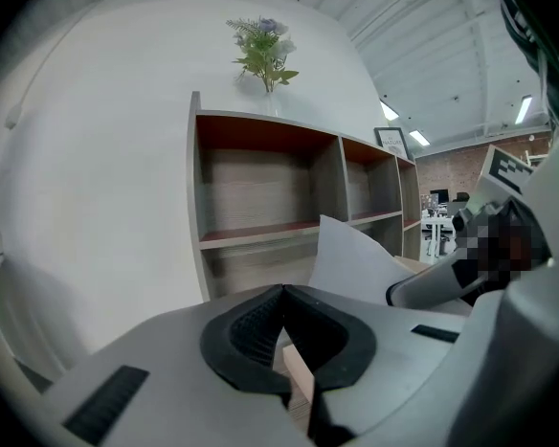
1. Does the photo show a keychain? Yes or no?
no
